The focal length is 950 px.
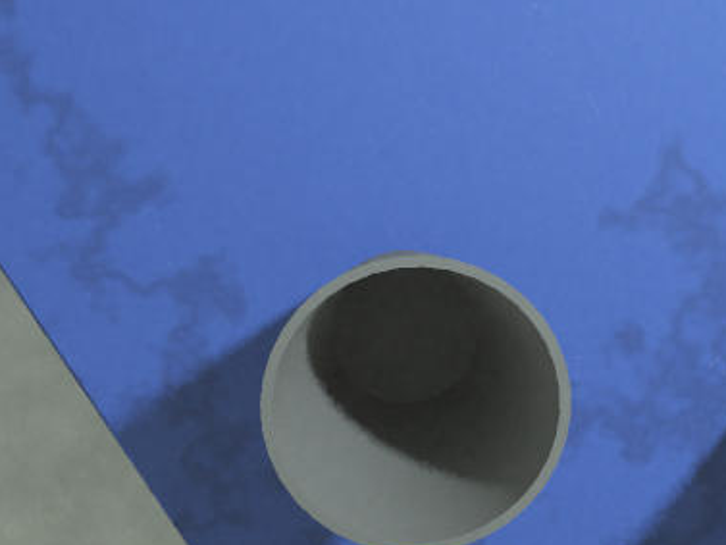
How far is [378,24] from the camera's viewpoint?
324mm

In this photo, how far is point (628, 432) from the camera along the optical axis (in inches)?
13.71

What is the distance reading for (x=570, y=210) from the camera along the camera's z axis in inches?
13.15

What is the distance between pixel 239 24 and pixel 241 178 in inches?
2.04

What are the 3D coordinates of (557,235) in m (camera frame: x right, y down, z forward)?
(0.069, -0.013, 0.336)

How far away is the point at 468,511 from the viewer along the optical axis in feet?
0.878

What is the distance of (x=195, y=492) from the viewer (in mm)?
353

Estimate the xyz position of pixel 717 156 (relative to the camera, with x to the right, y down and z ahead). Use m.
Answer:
(0.125, -0.041, 0.330)

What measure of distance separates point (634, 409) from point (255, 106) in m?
0.176

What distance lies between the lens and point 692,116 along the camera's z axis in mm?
328

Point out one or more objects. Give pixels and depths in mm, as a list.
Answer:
- cup [414, 403]: 341 mm

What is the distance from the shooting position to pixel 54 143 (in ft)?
1.088

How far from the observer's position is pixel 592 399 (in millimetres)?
346
